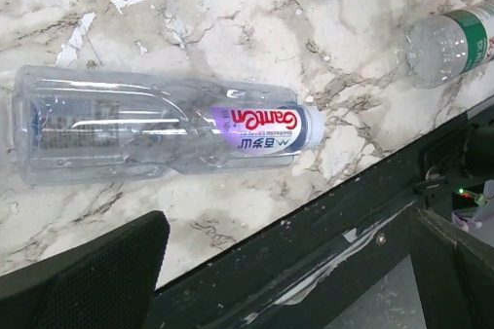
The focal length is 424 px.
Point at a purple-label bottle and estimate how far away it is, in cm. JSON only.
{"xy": [163, 127], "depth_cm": 21.7}
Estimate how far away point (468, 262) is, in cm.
9.8
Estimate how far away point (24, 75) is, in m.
0.201
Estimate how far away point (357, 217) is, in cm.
40.7
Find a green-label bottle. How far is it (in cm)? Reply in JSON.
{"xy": [466, 38], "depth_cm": 37.2}
